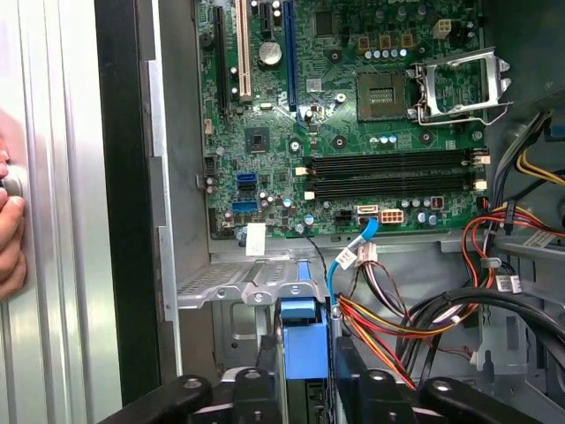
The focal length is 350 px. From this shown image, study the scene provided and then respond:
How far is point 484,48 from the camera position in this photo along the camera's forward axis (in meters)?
0.293

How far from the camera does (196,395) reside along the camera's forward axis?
0.319 ft

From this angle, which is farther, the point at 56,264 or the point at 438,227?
the point at 56,264

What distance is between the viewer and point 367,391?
0.328 ft

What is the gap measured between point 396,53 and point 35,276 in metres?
0.394

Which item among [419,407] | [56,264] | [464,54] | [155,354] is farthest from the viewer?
[56,264]

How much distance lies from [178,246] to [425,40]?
265 millimetres

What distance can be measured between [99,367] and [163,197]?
0.879ft

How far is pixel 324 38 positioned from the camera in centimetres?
30.2

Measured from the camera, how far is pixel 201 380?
0.343ft

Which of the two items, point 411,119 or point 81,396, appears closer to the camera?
point 411,119

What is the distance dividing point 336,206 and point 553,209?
0.193m

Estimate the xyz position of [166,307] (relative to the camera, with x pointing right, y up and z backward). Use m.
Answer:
(-0.054, -0.042, -0.161)

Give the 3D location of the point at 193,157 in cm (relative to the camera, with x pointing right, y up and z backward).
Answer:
(-7.3, 4.8, -28.6)

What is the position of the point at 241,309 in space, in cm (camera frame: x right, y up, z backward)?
(-3.8, -8.7, -32.5)

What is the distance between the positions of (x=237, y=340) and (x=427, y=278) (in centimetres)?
18.4

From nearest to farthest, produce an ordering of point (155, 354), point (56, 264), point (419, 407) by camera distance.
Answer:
point (419, 407), point (155, 354), point (56, 264)

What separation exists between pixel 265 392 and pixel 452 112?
10.69 inches

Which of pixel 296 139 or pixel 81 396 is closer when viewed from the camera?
pixel 296 139

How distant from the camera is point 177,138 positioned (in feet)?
0.816

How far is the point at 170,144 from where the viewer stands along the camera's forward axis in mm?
237

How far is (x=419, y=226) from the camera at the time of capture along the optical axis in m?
0.302

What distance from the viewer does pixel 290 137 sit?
0.305 m
